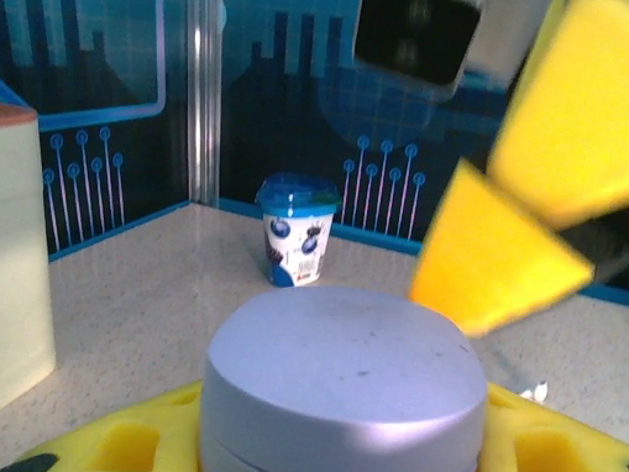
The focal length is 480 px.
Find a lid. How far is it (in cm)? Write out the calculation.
Location: (339, 388)
Endpoints: (205, 375), (484, 404)
Span in pixels = sqrt((484 - 205)^2 + (404 - 375)^2) = 281 px
True span ≈ 3.4 cm
Depth = focal length * true span / span in pixels = 480 * 3.4 / 281 = 5.8 cm
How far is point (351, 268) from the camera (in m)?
0.61
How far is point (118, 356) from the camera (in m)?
0.41
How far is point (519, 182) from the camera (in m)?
0.08
